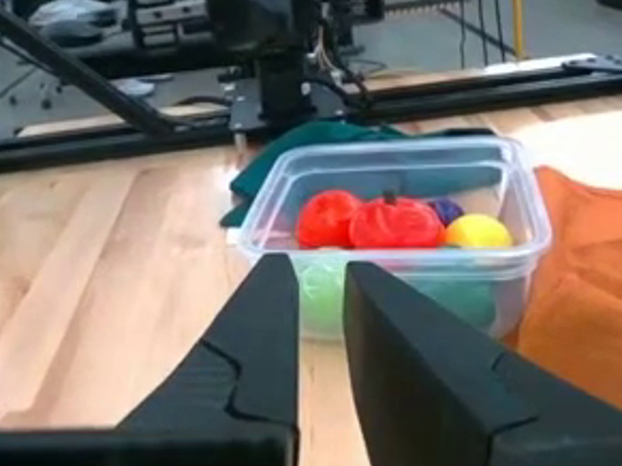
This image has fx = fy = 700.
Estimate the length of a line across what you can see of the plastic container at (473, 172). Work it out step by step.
True size ≈ 16.6 cm
Edges: (238, 239), (550, 235)
Size in the image = √((550 - 238)² + (239 - 235)²) = 312 px
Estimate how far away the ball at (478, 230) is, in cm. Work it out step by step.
True size ≈ 3.5 cm
Edges: (447, 230), (507, 230)
Size in the image = 507 - 447 = 60 px
Depth = focal length × true size / size in the image = 700 × 3.5 / 60 = 40.8 cm
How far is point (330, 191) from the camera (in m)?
0.495
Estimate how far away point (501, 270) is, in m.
0.346
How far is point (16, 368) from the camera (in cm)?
43.1
